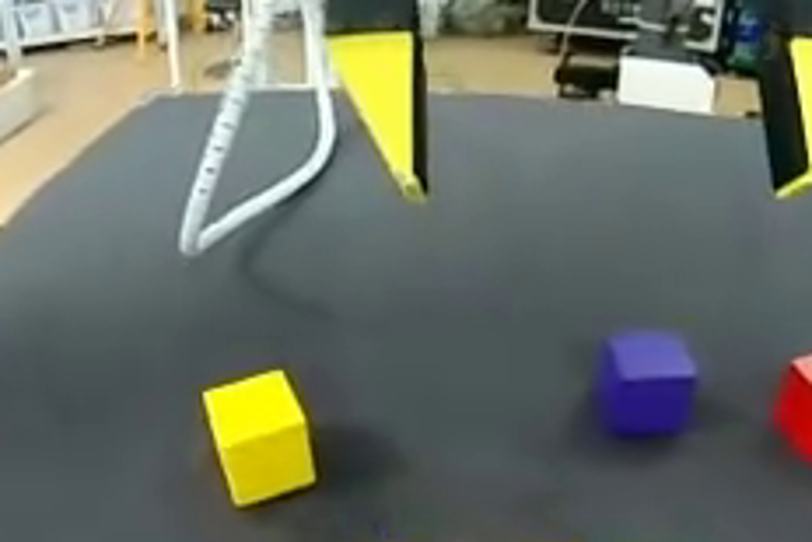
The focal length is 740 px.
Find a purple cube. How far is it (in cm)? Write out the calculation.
Position in the image: (645, 375)
Endpoints: (647, 333), (647, 435)
Span in the image = 435 − 333 = 102 px
Physical span ≈ 3.9 cm
Distance from the camera = focal length × physical span / span in the image = 740 × 3.9 / 102 = 28.3 cm
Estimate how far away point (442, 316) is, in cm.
33.8
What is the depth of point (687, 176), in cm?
48.7
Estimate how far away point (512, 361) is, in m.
0.317
